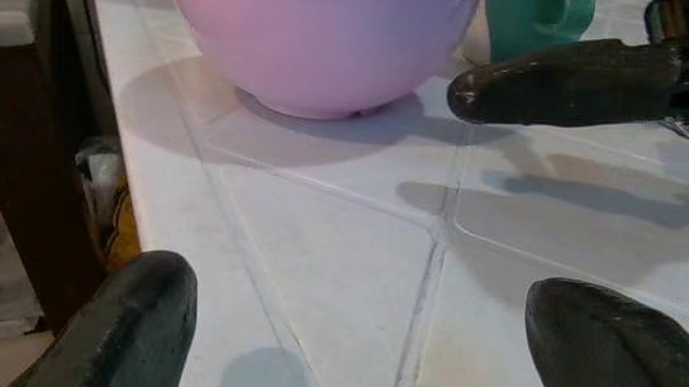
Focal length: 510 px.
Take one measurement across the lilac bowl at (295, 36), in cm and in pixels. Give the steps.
Physical size ≈ 11.5 cm
Edge pixels: (194, 36), (462, 36)
Apparent size = 462 - 194 = 268 px
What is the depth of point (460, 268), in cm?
16.5
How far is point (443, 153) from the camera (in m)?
0.23
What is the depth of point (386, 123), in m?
0.24
